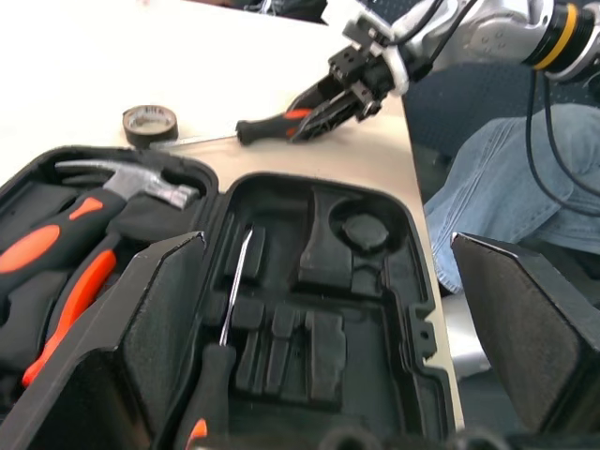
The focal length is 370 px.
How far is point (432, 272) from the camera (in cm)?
28.4
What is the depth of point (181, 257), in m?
0.085
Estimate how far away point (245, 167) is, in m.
0.334
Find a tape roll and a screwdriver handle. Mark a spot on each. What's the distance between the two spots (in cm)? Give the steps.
Tape roll: at (148, 124), depth ≈ 34.4 cm
Screwdriver handle: at (282, 126), depth ≈ 35.9 cm
Difference across the image ≈ 12.4 cm
Depth difference = 35.9 - 34.4 = 1.5 cm
Straight-line distance = √(difference across the image² + depth difference²) = √(12.4² + 1.5²) = 12.5 cm
